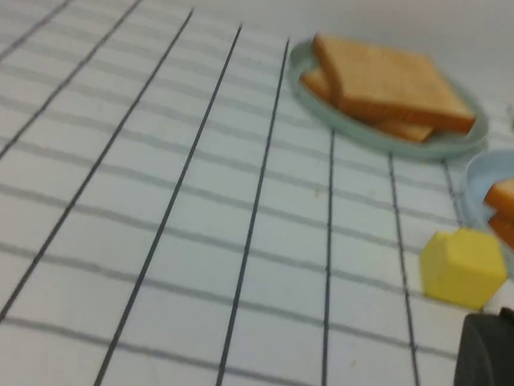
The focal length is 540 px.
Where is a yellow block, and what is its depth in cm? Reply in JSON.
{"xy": [460, 267], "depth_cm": 29.6}
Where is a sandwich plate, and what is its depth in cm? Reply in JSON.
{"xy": [476, 176], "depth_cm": 42.6}
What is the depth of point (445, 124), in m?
0.437
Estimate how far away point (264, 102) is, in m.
0.433
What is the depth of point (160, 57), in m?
0.439
